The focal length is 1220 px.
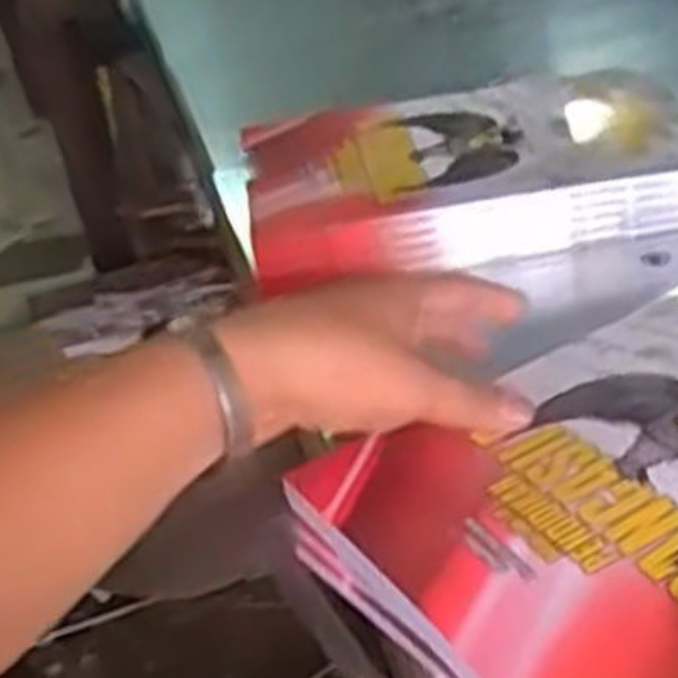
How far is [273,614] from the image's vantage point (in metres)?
1.640

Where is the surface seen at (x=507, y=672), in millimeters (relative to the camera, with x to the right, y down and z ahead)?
(57, 114, 407)

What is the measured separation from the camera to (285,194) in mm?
752

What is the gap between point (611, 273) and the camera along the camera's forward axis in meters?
0.696

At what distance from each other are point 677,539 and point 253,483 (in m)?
1.249

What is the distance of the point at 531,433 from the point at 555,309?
0.194 meters

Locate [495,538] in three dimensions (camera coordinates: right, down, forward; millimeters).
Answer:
(60, 76, 461)

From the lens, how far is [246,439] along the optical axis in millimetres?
489

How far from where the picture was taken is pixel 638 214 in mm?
692

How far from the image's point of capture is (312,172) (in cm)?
78.2

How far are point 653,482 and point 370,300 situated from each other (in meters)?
0.139

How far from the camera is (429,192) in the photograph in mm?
726

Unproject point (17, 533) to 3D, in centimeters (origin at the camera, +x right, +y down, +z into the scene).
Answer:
(-10.5, 6.5, 42.1)

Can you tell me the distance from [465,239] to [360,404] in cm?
21.8

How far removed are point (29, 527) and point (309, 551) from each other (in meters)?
0.127

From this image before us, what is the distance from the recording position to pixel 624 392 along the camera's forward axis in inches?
20.71

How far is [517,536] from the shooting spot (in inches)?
18.10

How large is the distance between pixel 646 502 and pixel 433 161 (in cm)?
35.5
